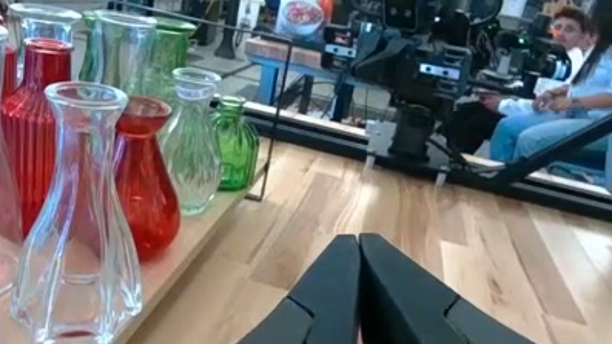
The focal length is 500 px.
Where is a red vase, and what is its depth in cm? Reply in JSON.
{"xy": [150, 204], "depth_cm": 32.0}
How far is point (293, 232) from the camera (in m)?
0.52
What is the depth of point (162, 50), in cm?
45.3
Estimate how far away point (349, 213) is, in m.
0.58
